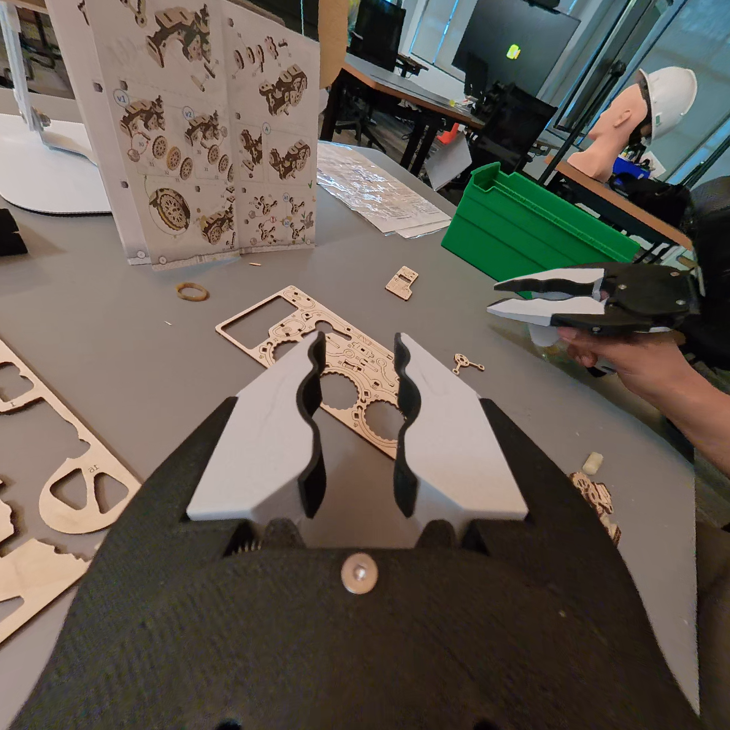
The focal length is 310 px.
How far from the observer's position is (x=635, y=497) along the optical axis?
266 mm

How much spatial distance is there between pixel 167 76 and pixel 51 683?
0.28 m

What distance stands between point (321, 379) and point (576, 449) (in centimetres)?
24.2

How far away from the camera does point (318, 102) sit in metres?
0.27

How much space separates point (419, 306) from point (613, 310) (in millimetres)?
175

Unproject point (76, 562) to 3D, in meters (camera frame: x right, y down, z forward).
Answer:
(-0.114, 0.078, 0.122)

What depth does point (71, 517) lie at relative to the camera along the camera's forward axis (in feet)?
0.42

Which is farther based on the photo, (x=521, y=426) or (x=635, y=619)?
(x=521, y=426)

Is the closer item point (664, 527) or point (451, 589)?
point (451, 589)

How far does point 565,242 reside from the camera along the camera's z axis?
38.9cm

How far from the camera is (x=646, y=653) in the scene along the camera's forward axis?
0.04 meters

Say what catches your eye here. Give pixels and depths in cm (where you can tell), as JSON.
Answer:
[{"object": "small wooden plate", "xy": [402, 283], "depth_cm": 35.5}, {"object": "instruction booklet", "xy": [205, 130], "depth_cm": 21.8}, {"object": "laser-cut wooden sheet", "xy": [276, 327], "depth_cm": 24.2}, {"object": "wooden ring", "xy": [192, 292]}]

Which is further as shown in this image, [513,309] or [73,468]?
[513,309]

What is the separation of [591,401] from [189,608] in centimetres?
40.4

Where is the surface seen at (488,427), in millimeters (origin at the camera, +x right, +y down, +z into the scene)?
(34, 17, 84)

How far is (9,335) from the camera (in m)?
0.17

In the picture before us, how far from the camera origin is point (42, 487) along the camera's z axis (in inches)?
5.27

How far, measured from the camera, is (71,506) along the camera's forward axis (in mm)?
134
